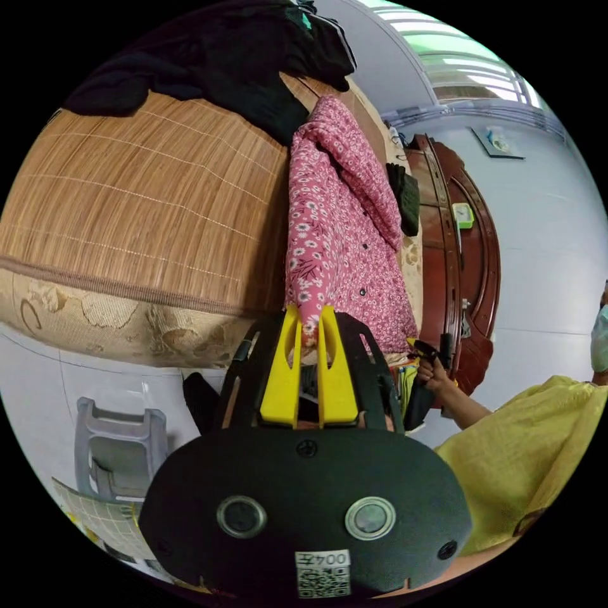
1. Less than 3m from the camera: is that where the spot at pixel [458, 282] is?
Yes
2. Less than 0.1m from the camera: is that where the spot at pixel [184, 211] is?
No
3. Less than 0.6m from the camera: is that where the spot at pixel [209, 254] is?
Yes
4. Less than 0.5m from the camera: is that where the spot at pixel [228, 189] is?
Yes
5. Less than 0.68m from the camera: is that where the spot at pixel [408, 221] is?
No
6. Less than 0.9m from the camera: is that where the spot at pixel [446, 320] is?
No
